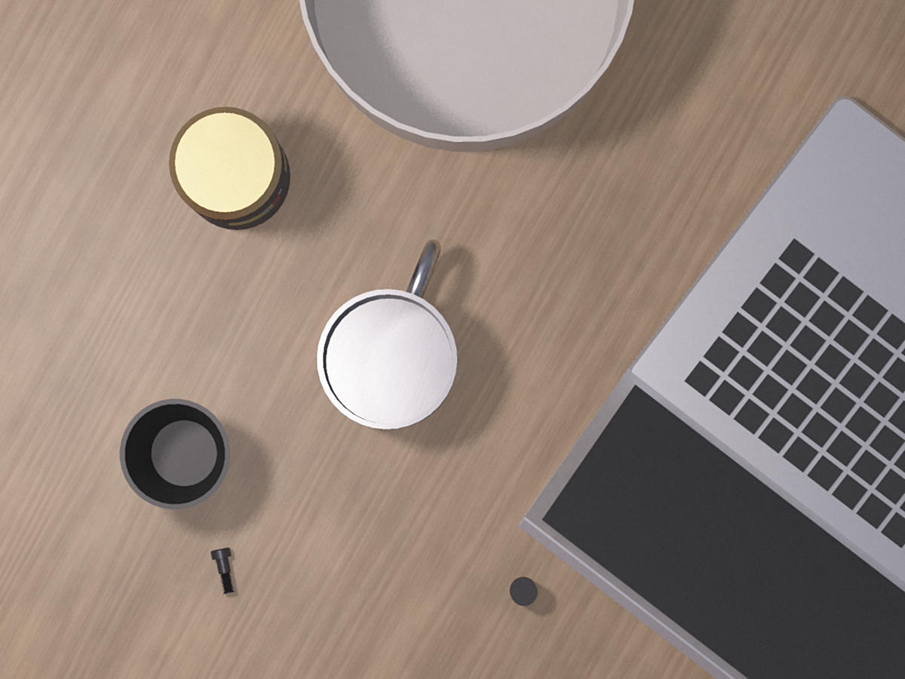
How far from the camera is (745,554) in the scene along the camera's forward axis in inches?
84.13

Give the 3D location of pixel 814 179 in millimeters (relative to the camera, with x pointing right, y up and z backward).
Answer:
(223, 98, -2216)

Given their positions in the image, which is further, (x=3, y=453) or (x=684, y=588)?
(x=3, y=453)

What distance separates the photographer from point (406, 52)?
2226 millimetres

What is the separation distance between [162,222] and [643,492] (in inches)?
13.76

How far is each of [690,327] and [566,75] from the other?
6.85 inches

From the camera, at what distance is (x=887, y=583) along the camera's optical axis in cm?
219.7

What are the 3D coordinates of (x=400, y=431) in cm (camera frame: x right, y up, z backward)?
(-3.2, -5.7, -222.4)

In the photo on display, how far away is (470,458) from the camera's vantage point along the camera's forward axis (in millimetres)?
2224

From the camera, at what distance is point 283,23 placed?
2.231m

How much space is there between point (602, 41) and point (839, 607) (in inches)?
14.92

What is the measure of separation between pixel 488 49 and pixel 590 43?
6.3cm

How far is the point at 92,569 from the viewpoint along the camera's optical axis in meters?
2.222

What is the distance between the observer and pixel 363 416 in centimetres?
222.0

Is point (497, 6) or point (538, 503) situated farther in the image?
point (497, 6)

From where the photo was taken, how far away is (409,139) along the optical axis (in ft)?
7.225
